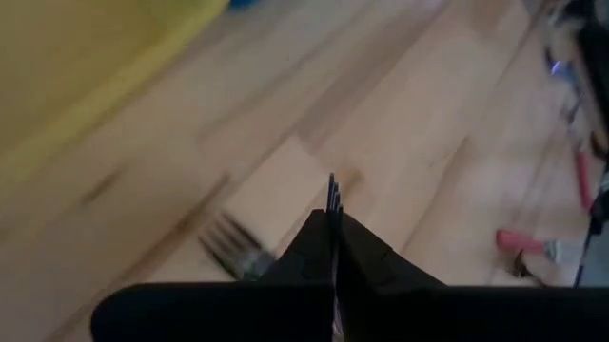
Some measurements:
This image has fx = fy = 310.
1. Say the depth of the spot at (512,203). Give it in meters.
0.364
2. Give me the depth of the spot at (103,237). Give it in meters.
0.143
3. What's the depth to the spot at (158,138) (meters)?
0.158
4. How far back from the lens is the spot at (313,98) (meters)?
0.214
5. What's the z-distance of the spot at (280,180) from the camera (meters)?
0.196
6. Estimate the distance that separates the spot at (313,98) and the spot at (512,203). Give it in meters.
0.297
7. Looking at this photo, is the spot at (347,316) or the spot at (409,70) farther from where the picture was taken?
spot at (409,70)
